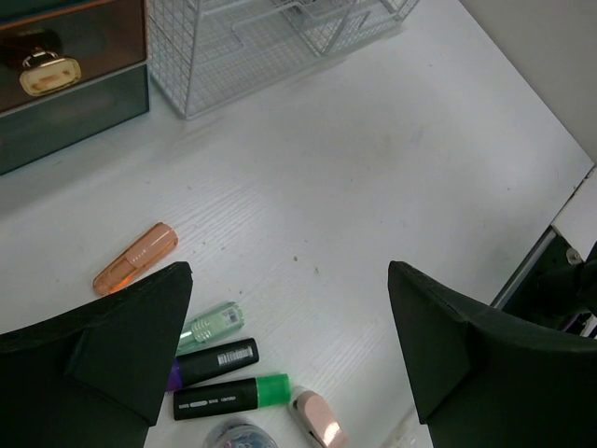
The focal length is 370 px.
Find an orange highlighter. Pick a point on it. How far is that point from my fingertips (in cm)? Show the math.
Where the fingertips would meet: at (286, 269), depth ≈ 14.9 cm
Orange highlighter: at (159, 242), depth ≈ 34.5 cm
Ahead = object depth - fingertip depth = 34.5 - 14.9 = 19.6 cm
Right of the fingertips ≈ -12.9 cm
Down from the fingertips ≈ -0.4 cm
Distance = sqrt(ahead^2 + right^2 + down^2) = sqrt(19.6^2 + (-12.9)^2 + (-0.4)^2) = 23.5 cm
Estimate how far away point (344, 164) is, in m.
0.46
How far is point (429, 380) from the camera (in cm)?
10.3
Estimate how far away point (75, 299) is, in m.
0.32
